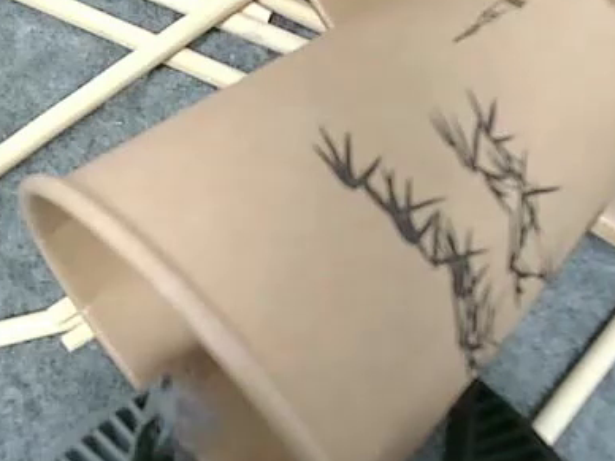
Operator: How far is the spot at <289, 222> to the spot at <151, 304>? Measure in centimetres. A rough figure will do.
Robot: ~6 centimetres
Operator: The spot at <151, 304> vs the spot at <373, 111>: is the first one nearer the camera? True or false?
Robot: False
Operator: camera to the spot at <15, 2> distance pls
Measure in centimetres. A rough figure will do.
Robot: ~18 centimetres
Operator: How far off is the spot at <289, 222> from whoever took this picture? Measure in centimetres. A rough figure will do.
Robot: ~9 centimetres
